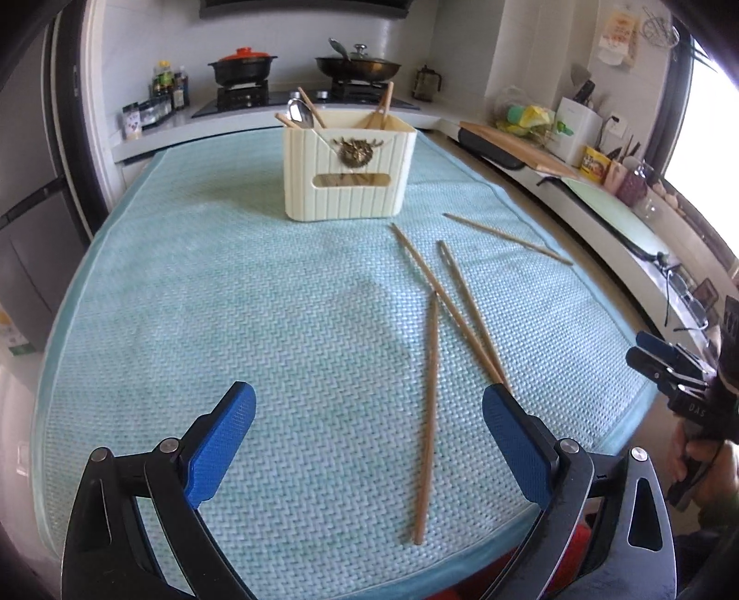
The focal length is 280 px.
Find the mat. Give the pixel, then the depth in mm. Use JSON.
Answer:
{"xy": [277, 323], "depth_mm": 247}

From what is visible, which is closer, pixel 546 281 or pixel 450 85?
pixel 546 281

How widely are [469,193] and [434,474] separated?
48.0cm

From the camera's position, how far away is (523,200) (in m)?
0.533

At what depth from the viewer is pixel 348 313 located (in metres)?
0.264

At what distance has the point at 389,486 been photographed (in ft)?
0.541

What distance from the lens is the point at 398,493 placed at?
162mm

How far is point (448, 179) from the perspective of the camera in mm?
529

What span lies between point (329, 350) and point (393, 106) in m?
0.905

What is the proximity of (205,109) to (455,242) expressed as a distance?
917 mm

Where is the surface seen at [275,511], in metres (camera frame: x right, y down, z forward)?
(-0.060, 0.134, 0.144)

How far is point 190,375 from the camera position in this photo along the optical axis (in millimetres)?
200

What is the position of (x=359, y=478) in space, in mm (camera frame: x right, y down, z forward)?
(-5, 116, 167)

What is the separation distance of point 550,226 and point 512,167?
186mm

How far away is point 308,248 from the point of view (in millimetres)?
324

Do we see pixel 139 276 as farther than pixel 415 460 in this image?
Yes

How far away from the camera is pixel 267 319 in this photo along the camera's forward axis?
9.80 inches

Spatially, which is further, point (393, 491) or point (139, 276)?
point (139, 276)
